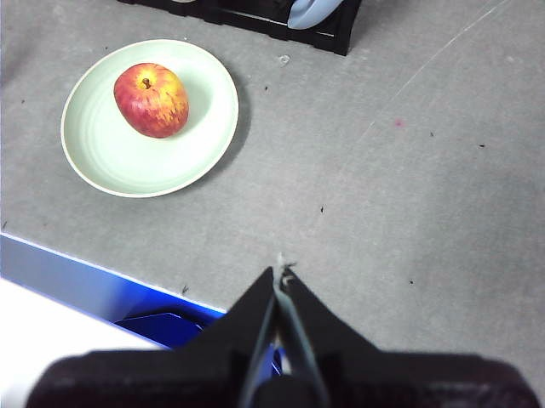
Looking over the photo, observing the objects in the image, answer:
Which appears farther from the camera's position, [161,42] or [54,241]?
[161,42]

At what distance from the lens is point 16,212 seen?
423 millimetres

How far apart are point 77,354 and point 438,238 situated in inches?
15.01

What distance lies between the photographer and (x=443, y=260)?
378 mm

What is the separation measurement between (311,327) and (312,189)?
32.7 centimetres

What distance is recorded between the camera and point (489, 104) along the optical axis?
1.406ft

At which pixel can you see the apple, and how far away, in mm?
(152, 99), 381 mm

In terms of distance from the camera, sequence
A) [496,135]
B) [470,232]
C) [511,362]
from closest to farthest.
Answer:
[511,362], [470,232], [496,135]

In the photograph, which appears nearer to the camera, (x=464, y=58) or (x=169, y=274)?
(x=169, y=274)

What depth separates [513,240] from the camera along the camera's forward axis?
0.380 metres

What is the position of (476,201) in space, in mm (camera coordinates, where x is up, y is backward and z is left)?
(2, -395, -202)

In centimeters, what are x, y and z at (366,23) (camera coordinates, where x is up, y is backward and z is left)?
(22.2, -47.6, -10.8)

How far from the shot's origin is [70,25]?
1.654 feet

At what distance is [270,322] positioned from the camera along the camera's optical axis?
109mm

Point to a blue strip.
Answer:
[77, 276]

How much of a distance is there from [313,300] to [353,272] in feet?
0.943

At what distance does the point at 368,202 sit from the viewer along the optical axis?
0.402 m

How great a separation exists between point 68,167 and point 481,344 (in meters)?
0.465

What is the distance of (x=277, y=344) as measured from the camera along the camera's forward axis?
0.121m
